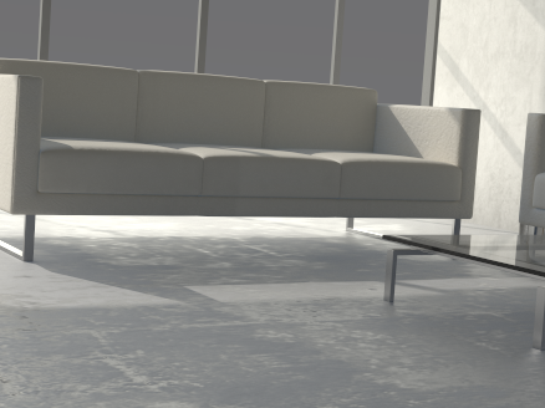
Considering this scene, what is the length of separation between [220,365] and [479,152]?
3740 millimetres

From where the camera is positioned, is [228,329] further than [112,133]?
No

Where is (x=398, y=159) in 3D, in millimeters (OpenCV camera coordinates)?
(485, -170, 4227)

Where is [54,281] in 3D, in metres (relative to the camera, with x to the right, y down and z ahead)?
(-0.63, 0.22, 3.20)

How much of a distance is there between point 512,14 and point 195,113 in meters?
2.04

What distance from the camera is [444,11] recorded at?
19.9 feet

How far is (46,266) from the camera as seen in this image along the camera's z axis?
11.3 ft

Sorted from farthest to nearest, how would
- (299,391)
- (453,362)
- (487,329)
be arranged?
1. (487,329)
2. (453,362)
3. (299,391)

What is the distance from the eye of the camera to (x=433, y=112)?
4.51 m

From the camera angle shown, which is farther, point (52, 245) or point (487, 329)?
point (52, 245)

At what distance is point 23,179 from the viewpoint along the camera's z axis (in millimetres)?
3484

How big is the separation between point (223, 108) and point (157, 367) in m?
2.31

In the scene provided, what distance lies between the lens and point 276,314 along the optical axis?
9.62 feet

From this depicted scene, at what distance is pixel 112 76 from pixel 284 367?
7.06 feet

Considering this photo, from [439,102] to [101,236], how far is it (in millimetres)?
2529

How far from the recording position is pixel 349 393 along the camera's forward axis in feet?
7.09

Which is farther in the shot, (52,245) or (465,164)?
(465,164)

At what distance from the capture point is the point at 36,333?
250cm

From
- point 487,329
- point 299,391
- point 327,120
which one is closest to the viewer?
point 299,391

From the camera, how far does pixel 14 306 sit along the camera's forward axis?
2.80 metres

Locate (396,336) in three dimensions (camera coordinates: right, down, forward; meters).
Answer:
(0.31, 0.33, 2.74)

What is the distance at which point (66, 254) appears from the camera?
3.75 meters

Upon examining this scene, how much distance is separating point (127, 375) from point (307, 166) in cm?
190
